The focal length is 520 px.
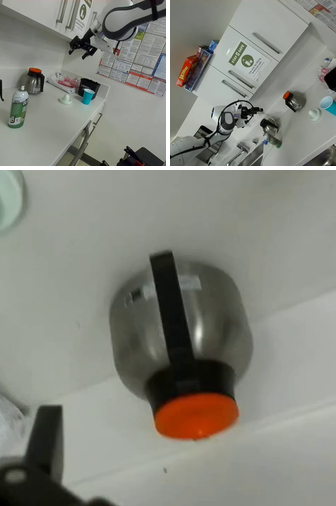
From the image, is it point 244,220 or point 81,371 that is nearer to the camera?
point 244,220

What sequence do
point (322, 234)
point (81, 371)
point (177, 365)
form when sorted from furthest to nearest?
1. point (81, 371)
2. point (322, 234)
3. point (177, 365)

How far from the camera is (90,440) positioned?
0.748m

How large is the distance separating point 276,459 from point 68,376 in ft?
1.094

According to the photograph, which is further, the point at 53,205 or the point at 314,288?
the point at 314,288

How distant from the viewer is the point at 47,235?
0.569 metres

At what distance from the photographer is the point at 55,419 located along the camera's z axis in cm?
14.1

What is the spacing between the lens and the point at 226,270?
0.658m

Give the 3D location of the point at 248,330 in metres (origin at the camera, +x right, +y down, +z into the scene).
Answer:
(0.091, -0.008, 0.624)

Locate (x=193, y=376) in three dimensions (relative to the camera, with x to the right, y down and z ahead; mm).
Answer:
(25, 39, 536)

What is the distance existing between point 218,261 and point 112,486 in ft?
1.067

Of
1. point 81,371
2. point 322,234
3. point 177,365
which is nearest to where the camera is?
point 177,365

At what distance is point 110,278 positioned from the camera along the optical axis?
63.7cm

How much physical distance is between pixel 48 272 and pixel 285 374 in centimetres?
31.7

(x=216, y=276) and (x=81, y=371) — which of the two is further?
(x=81, y=371)

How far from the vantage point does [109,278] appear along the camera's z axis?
0.635 metres

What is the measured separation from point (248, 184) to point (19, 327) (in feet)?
1.097

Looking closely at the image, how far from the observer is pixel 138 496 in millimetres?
671

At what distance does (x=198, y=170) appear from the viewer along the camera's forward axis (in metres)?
0.538

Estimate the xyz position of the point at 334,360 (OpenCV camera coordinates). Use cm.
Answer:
(19.7, 2.8, 65.8)

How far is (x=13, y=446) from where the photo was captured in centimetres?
79.4

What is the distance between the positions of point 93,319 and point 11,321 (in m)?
0.108

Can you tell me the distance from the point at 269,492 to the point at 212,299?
0.233 meters
